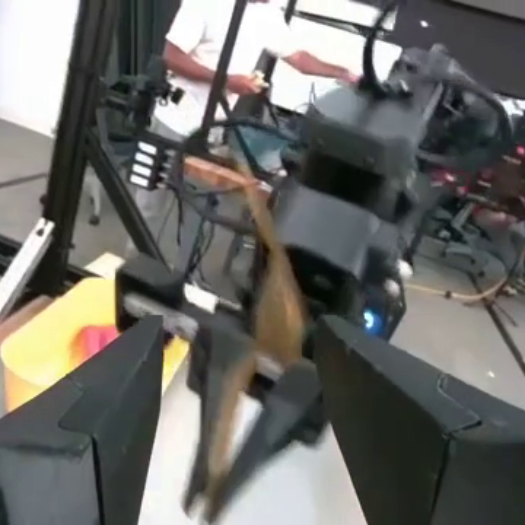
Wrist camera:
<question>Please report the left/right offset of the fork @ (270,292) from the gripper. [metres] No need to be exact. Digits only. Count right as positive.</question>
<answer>0.02</answer>
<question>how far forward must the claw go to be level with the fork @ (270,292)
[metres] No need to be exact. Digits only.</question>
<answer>0.11</answer>
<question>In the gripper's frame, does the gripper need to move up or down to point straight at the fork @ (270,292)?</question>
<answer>down</answer>
